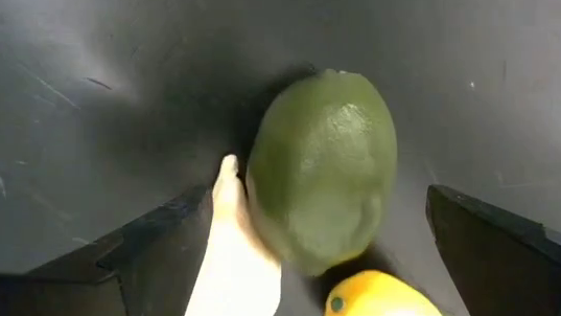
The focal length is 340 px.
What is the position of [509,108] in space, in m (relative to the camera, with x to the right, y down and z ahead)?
(0.122, -0.027, 0.176)

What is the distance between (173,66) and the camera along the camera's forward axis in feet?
0.479

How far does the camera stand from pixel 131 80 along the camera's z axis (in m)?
0.145

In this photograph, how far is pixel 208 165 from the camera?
0.518 ft

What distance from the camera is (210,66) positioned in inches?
5.84

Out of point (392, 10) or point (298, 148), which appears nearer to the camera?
point (298, 148)

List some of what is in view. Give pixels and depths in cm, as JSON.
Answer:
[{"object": "green avocado", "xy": [323, 185], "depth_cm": 12.0}, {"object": "lemon", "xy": [382, 310], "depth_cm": 15.2}, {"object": "white garlic", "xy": [237, 272], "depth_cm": 14.4}]

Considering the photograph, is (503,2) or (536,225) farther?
(503,2)

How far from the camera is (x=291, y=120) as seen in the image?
12.0cm

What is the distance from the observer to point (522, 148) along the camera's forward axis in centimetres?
18.2

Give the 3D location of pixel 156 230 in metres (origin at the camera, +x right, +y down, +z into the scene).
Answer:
(-0.027, 0.016, 0.076)

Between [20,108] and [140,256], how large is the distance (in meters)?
0.114

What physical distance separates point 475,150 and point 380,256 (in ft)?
0.251

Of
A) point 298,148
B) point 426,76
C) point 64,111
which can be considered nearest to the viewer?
point 298,148

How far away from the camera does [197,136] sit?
15.4cm

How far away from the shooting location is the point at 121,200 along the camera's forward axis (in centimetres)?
15.5

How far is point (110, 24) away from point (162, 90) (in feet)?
0.106

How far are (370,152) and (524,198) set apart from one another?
0.130 m
